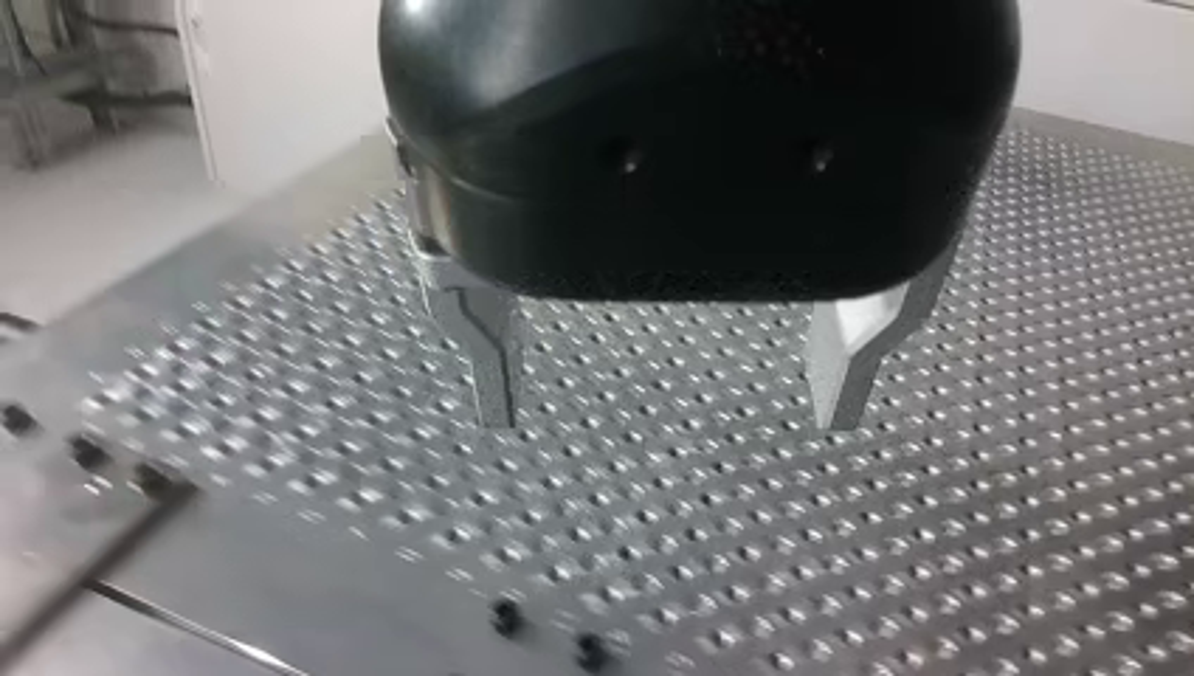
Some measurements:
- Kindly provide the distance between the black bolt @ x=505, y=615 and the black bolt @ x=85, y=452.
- Approximately 16.9 cm
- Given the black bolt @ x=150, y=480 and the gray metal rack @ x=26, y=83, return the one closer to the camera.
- The black bolt
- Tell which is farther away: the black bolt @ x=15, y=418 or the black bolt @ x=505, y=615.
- The black bolt @ x=15, y=418
